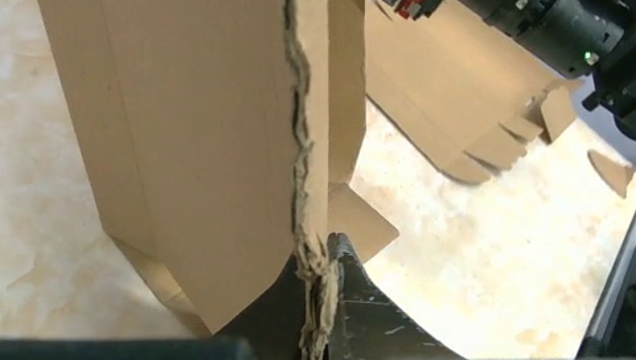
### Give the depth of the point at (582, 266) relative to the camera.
55.2 cm.

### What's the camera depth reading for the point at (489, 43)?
75.2 cm.

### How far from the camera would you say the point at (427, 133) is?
56.8 cm.

